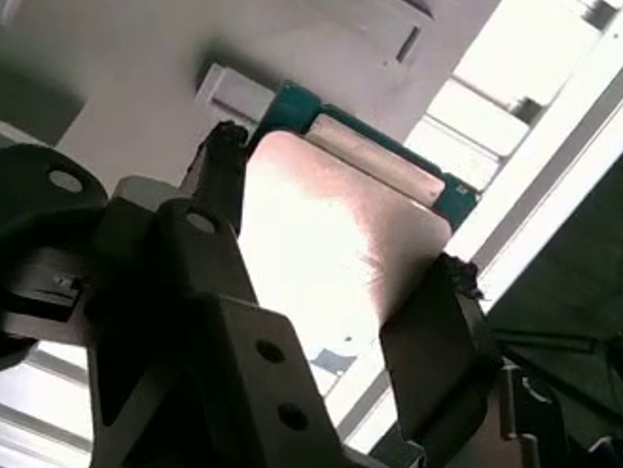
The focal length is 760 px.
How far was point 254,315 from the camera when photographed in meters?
0.090

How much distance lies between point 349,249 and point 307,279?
0.010 m

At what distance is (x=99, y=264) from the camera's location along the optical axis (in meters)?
0.101

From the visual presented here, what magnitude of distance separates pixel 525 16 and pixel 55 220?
21.3 centimetres

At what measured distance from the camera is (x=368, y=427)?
35.3 cm

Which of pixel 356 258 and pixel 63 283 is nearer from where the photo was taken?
pixel 63 283

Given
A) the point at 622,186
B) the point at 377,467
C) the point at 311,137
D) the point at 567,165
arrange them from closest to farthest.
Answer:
the point at 377,467 < the point at 311,137 < the point at 567,165 < the point at 622,186

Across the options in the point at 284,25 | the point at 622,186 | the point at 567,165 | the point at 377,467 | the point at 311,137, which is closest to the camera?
the point at 377,467

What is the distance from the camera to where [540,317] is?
1.320 m

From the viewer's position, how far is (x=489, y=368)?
0.126 metres

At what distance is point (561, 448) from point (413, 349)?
46 millimetres

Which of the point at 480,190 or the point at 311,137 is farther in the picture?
the point at 480,190

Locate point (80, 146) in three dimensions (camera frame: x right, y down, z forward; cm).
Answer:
(-8.6, -3.2, 27.9)

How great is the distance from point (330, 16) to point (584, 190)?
12.3cm

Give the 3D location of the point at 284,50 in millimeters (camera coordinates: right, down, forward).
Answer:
(-9, -63, 263)

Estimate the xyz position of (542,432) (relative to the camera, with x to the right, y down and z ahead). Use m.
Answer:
(0.032, 0.028, 0.105)

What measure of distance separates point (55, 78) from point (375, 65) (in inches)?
4.44

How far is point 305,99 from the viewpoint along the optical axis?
0.137 m

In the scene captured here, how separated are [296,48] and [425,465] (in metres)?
0.173

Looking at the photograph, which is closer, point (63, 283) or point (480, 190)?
point (63, 283)

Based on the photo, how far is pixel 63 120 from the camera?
26.9cm

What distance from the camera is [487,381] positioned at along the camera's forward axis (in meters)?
0.125

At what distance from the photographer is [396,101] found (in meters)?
0.272
